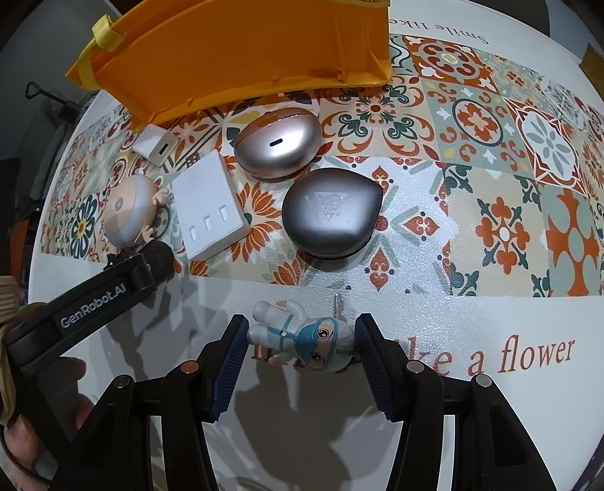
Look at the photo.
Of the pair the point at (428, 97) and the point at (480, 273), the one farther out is the point at (428, 97).
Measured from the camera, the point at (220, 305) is 6 inches away.
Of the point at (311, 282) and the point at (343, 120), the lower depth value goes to the point at (311, 282).
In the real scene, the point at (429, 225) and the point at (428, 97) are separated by 5 inches, point to point.
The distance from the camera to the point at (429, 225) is 5 inches.
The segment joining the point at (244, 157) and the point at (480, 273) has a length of 7 inches.
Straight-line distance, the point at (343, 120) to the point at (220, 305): 7 inches.
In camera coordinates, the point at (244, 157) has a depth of 6 inches.
